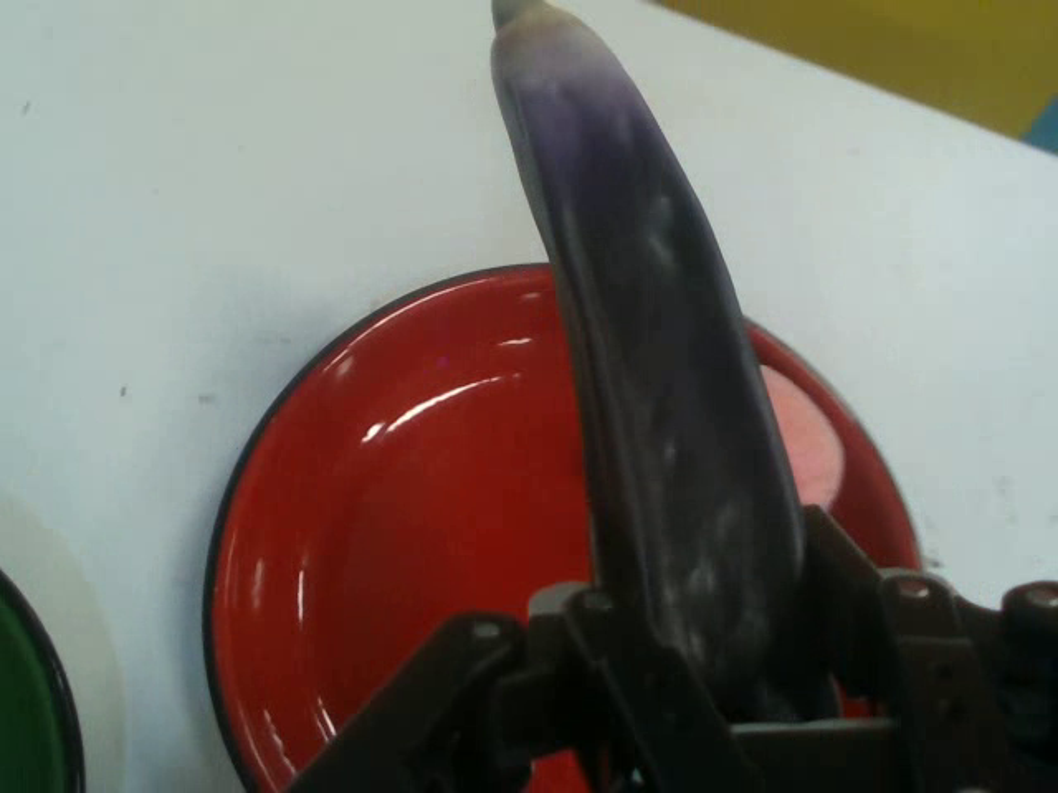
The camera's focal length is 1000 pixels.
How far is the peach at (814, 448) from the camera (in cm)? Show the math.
Real size: about 4.8 cm
Endpoints: (794, 383), (831, 505)
Apparent size = sqrt((831 - 794)^2 + (505 - 383)^2) = 127 px
Depth = focal length * real size / apparent size = 1000 * 4.8 / 127 = 37.8 cm
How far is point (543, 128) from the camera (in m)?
0.184
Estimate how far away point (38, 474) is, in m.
0.363
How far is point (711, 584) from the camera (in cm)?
16.0
